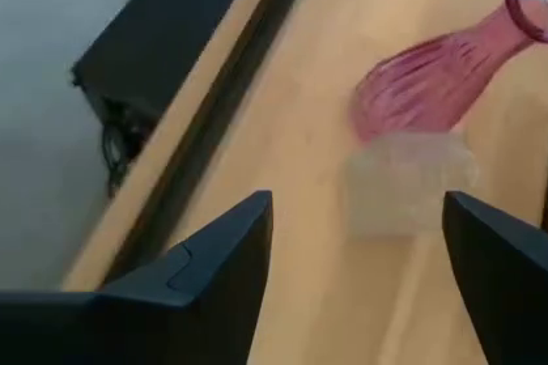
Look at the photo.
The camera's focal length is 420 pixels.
fingertips to the tall pink vase near [458, 64], forward component along the gripper's axis only?
[a] 411 mm [b] 182 mm [c] 274 mm [d] 121 mm
Answer:
d
Align with the tall pink vase near [458, 64]: left or right?
[a] right [b] left
Answer:
a
Hand frame: the tall pink vase near [458, 64]'s up/down offset from the tool axis in millimeters? Roughly is fine.
Answer:
14 mm up
